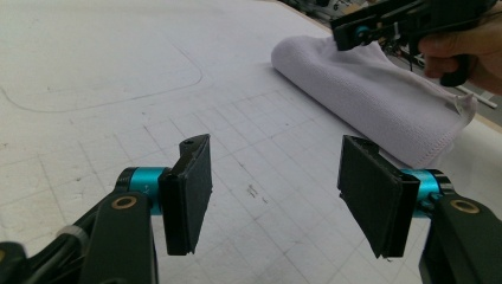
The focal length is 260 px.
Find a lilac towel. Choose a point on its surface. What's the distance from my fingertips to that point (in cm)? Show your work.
Where the fingertips would meet: at (273, 159), depth: about 11.4 cm
Lilac towel: at (412, 116), depth: about 21.8 cm
Forward = object depth - fingertip depth = 21.8 - 11.4 = 10.4 cm
Right of the fingertips: about 12.8 cm
Down from the fingertips: about -2.9 cm
Distance = sqrt(forward^2 + right^2 + down^2) = sqrt(10.4^2 + 12.8^2 + (-2.9)^2) = 16.7 cm
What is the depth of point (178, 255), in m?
0.07
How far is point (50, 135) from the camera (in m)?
0.15
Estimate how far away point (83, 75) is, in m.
0.20
